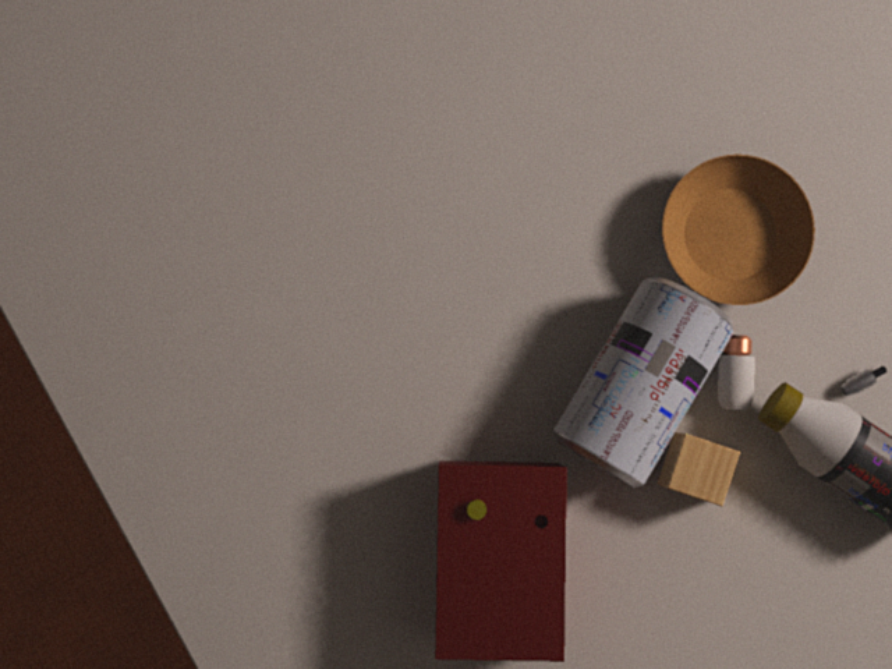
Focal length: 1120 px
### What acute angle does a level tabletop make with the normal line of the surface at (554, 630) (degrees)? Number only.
90

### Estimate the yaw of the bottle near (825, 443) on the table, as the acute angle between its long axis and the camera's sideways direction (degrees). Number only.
35

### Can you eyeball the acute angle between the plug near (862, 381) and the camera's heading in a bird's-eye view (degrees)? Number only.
63

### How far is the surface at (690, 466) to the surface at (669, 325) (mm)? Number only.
94

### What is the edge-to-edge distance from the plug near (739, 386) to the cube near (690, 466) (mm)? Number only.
24

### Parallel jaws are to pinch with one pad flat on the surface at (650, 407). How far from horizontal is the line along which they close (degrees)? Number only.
77

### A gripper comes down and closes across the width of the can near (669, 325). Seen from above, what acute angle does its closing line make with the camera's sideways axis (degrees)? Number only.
33

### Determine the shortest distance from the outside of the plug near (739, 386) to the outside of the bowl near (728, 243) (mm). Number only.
20

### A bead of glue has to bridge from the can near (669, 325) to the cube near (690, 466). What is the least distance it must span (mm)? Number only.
6

